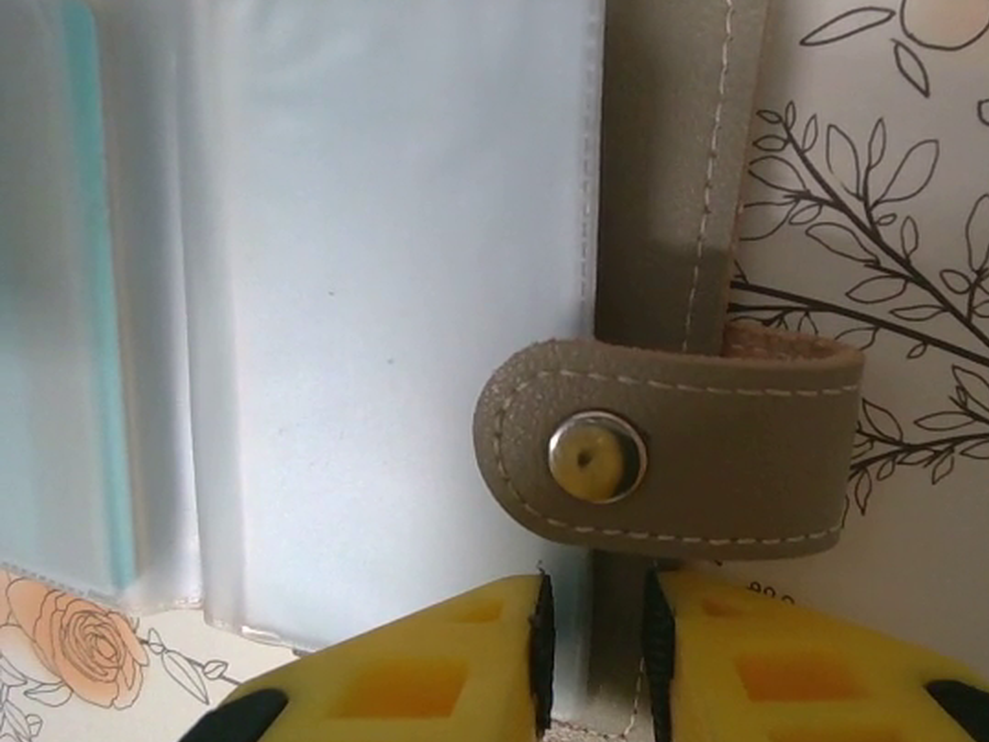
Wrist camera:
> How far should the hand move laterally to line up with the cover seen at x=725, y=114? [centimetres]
1.3 cm to the right
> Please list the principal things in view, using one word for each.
Gripper, wallet, sleeves, strap, snap, tablecloth
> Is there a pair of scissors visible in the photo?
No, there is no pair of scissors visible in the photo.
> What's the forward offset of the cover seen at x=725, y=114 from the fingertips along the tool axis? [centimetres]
0.8 cm
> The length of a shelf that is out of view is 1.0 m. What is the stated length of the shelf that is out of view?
It is 1.0 m.
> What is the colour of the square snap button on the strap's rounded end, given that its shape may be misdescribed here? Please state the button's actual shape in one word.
Round
